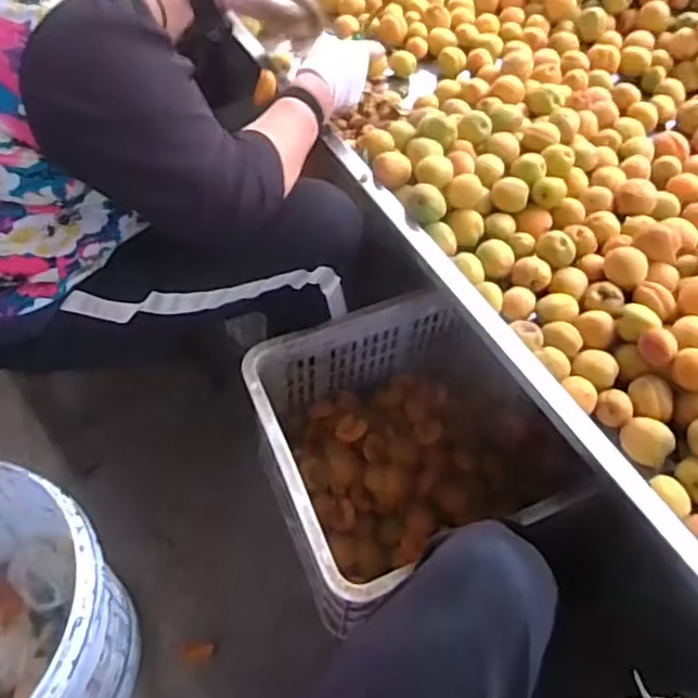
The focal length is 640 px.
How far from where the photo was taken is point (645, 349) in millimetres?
711

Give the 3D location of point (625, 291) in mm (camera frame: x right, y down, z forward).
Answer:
(330, -70, 775)

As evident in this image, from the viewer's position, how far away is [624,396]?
0.70 metres

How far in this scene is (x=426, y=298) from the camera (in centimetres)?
97.2

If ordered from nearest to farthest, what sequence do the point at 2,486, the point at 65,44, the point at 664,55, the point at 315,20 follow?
the point at 65,44
the point at 2,486
the point at 315,20
the point at 664,55

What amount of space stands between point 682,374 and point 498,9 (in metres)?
0.83

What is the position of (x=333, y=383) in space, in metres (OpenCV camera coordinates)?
(-0.026, 0.054, 1.057)

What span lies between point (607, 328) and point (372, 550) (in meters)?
0.44

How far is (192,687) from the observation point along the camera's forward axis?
91.5 centimetres

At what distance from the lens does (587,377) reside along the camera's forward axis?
0.72 metres

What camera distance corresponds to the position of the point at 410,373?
43.31 inches

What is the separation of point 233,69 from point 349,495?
95.0cm

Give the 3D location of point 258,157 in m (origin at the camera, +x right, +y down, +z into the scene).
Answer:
(-0.103, -0.217, 0.715)

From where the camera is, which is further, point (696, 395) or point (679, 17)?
point (679, 17)

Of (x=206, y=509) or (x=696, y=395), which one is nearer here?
(x=696, y=395)

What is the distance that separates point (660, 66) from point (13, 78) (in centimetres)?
100.7

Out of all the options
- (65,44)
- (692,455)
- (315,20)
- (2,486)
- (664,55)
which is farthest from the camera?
(664,55)

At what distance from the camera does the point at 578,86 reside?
102.6 cm

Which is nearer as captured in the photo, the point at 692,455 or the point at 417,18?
the point at 692,455

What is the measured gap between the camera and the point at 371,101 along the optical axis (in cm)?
97.4

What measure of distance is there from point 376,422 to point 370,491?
112 millimetres

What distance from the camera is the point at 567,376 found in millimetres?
715

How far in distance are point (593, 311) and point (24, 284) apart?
651 mm
